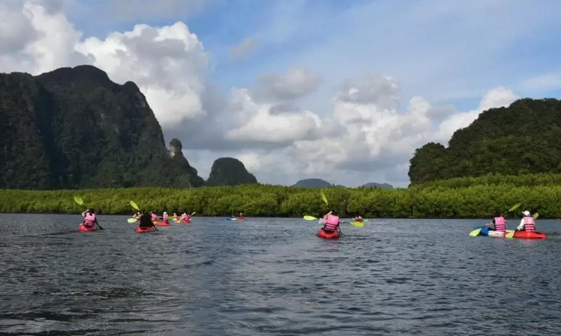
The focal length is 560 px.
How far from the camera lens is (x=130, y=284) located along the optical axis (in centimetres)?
2017

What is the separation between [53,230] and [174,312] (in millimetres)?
42279

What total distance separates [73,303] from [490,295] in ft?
43.0

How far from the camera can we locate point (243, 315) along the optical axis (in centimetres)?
1528

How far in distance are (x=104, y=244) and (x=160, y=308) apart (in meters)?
22.9

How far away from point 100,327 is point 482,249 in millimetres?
27384

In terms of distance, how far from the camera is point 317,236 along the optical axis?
44.5m

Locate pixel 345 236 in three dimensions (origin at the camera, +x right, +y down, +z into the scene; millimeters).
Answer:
(5308, 5622, 46261)

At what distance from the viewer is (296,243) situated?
3930 cm

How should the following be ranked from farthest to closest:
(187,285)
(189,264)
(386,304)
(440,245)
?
(440,245), (189,264), (187,285), (386,304)

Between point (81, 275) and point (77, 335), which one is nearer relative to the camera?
point (77, 335)

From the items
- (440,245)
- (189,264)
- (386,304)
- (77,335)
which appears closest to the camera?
(77,335)

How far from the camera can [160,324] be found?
46.1 ft

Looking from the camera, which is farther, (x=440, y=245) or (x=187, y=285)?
(x=440, y=245)

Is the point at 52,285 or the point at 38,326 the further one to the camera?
the point at 52,285

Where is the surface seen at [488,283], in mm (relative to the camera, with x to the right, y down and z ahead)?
(7763, 4303, 21153)

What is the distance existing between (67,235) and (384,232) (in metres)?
27.7

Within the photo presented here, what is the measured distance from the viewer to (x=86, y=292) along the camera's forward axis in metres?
18.4

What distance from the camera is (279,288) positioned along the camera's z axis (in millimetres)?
19575

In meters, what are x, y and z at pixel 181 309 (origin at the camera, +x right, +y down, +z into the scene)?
(-2.79, 3.98, 15.87)

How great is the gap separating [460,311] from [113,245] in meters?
25.9

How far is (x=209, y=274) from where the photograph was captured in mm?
23061

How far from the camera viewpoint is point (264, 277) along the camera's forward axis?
22.3 meters
